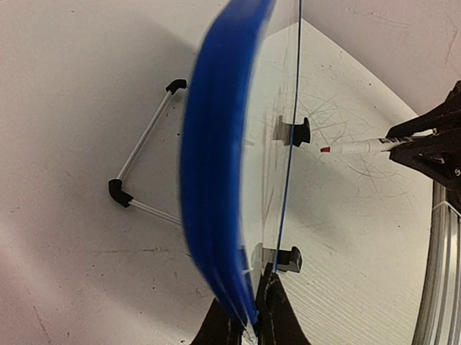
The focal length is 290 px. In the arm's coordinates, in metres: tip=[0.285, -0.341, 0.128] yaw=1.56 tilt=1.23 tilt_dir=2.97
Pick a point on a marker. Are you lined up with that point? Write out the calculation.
Marker: at (386, 143)
Spot straight below the gripper: (181, 317)
Gap right in the image ≈ 0.105 m
Gap up in the image ≈ 0.103 m
Image right, in the arm's axes = (cos(yaw), sin(yaw)) = (cos(1.56), sin(1.56)) = (0.011, 1.000)
Image up, in the arm's axes = (-sin(yaw), cos(yaw)) = (-1.000, 0.011)
Move = gap right * image right + gap up * image up = 0.105 * (0.011, 1.000) + 0.103 * (-1.000, 0.011) = (-0.102, 0.106) m
Goal = tip + move = (0.285, -0.341) + (-0.102, 0.106) = (0.183, -0.235) m
Distance to move = sqrt((-0.102)^2 + 0.106^2) = 0.147 m
Lined up (within 0.02 m)? 0.147 >= 0.02, so no
